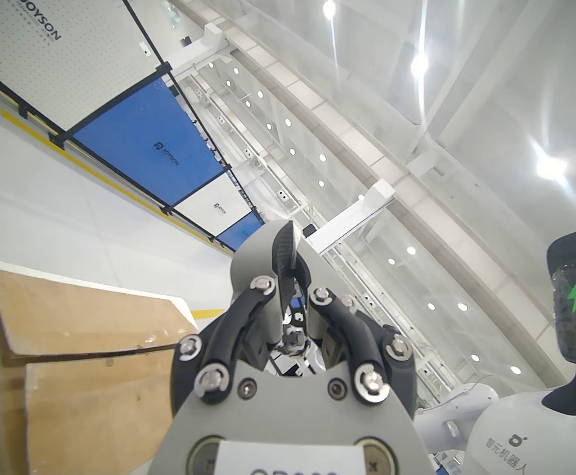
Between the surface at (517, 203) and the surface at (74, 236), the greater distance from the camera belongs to the surface at (517, 203).
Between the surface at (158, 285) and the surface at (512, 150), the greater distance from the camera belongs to the surface at (512, 150).
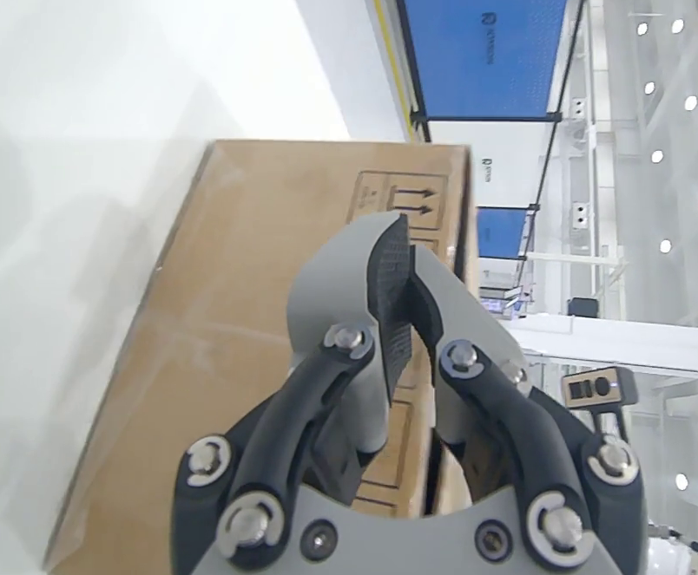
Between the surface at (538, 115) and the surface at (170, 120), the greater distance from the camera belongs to the surface at (538, 115).
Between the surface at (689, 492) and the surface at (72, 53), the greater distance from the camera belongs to the surface at (689, 492).
